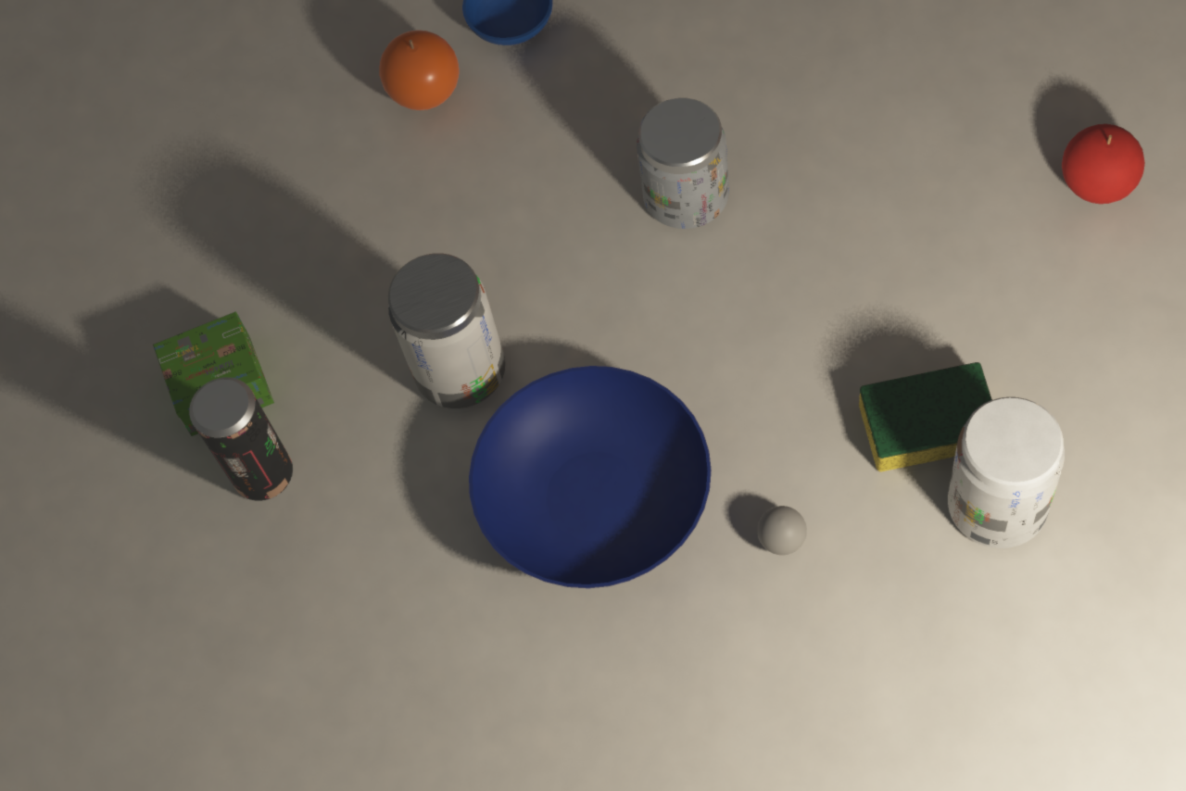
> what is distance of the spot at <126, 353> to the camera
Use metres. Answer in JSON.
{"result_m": 1.66}
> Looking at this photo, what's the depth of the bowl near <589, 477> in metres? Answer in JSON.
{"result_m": 1.55}
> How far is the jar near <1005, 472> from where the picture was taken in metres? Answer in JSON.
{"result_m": 1.39}
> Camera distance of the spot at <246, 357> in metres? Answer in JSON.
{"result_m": 1.59}
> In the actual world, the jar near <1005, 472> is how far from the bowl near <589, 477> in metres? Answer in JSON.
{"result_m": 0.35}
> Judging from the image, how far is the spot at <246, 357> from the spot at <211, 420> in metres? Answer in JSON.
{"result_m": 0.13}
